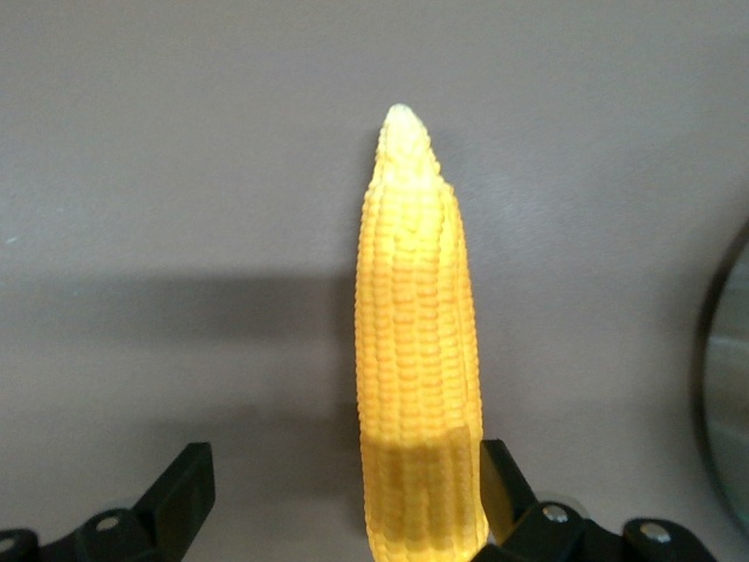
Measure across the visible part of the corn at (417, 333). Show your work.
Physical size ~ 4.4 cm
Edges: (356, 338), (475, 330)
Size in pixels = sqrt((475 - 356)**2 + (338 - 330)**2) = 119 px
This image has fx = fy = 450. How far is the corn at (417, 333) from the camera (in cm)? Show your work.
Depth = focal length * physical size / size in pixels = 450 * 4.4 / 119 = 16.6 cm
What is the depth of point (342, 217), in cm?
18.8
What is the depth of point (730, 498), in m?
0.187
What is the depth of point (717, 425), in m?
0.183
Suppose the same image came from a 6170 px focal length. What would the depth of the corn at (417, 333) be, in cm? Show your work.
Depth = focal length * physical size / size in pixels = 6170 * 4.4 / 119 = 228.1 cm
